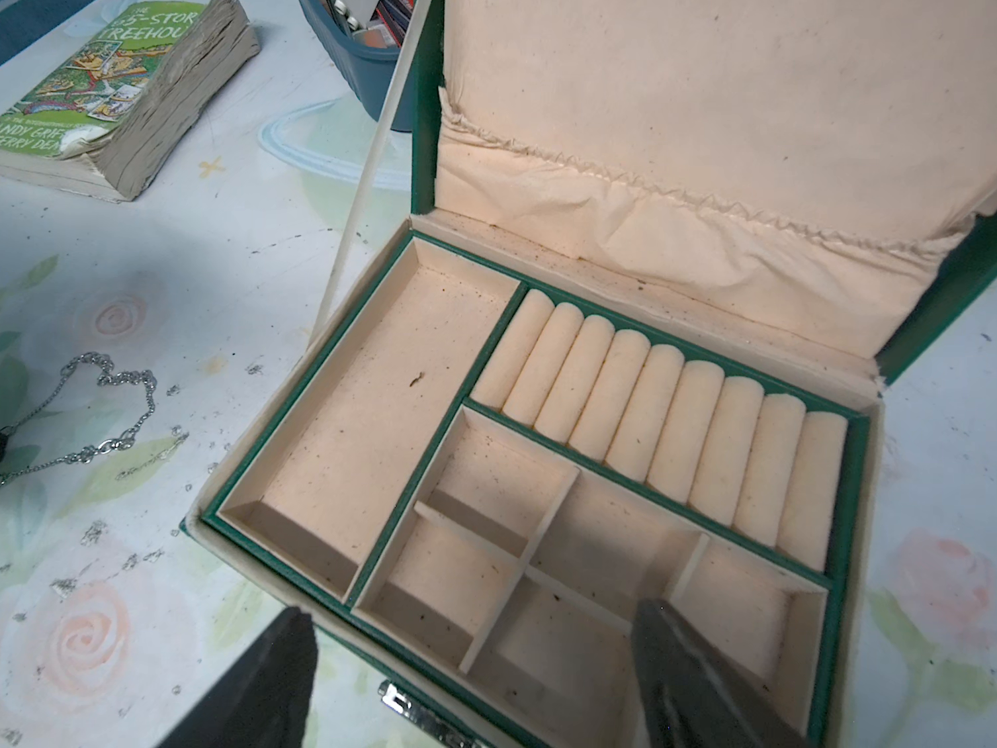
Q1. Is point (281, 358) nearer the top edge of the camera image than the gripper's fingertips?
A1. yes

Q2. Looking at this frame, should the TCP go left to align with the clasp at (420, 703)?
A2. yes

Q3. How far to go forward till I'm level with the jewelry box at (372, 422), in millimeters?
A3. around 108 mm

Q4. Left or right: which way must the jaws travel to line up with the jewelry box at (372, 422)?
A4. left

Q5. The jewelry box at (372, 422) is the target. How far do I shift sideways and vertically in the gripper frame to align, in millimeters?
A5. left: 42 mm, down: 25 mm

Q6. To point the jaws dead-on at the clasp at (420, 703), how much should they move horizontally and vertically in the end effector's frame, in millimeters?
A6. left: 16 mm, down: 79 mm

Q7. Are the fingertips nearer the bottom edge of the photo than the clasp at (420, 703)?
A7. no

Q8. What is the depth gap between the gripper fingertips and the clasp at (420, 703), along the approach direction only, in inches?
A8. around 1.1 in

